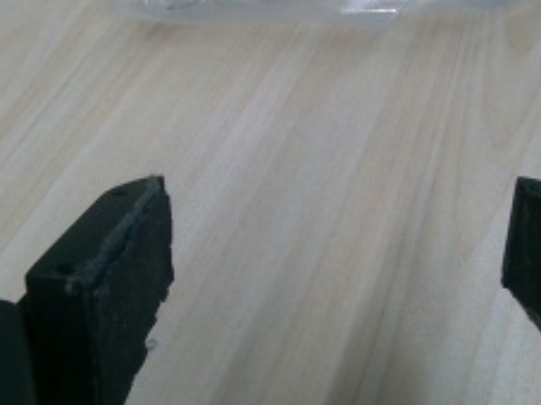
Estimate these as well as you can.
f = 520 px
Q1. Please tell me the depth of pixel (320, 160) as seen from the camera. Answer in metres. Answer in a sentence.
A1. Pixel (320, 160) is at a depth of 0.161 m.

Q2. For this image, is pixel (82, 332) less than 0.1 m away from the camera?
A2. Yes

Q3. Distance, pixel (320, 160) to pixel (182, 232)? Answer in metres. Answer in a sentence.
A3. Between pixel (320, 160) and pixel (182, 232), the distance is 0.047 m.

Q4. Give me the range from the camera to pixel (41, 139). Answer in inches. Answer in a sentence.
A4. Seen from the camera, pixel (41, 139) lies at a depth of 6.6 in.

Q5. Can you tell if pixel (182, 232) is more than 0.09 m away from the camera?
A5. Yes

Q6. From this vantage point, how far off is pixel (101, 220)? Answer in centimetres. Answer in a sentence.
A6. The camera sees pixel (101, 220) at a depth of 8.2 cm.

